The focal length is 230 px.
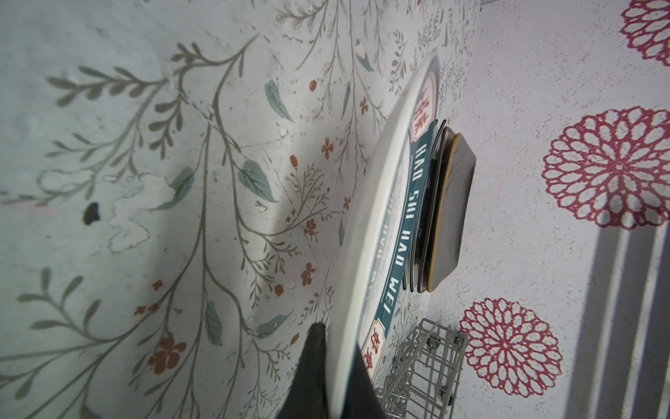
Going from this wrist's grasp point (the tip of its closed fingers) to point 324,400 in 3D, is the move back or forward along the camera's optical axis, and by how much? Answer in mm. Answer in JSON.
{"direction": "back", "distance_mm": 31}

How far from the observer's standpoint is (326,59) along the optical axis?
0.165 m

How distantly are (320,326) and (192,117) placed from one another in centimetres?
9.9

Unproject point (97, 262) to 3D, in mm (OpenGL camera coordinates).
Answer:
(-86, -20, -86)

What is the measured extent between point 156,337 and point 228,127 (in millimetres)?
96

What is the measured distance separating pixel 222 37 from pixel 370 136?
150mm

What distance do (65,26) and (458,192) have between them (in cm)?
41.3

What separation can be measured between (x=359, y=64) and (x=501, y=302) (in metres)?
0.544

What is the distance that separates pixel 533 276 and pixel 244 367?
567 millimetres

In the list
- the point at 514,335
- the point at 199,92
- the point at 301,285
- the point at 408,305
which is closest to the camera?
the point at 199,92

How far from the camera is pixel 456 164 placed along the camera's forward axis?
12.66 inches

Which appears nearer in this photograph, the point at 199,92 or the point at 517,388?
the point at 199,92

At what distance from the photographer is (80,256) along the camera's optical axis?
0.082m

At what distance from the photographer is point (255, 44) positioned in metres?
0.121

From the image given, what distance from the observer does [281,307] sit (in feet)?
0.544

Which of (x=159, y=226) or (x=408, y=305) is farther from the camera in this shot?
(x=408, y=305)

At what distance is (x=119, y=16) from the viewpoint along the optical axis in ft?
0.265

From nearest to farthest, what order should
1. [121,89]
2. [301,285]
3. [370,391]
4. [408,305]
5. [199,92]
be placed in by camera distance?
[370,391] < [121,89] < [199,92] < [301,285] < [408,305]

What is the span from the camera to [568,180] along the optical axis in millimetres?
463

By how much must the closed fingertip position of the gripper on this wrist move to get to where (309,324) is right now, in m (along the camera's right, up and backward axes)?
(-0.018, -0.045, -0.103)

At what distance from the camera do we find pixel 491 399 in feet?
1.581

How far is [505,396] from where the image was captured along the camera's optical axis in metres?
0.470

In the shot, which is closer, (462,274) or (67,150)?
(67,150)

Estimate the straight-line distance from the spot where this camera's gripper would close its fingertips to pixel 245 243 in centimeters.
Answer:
6.9

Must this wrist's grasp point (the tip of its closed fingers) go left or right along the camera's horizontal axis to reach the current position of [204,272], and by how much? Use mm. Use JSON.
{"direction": "left", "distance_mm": 63}

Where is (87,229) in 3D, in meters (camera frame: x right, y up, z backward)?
(-0.086, -0.009, -0.083)

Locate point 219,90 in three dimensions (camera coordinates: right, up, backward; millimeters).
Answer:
(-53, 50, -111)
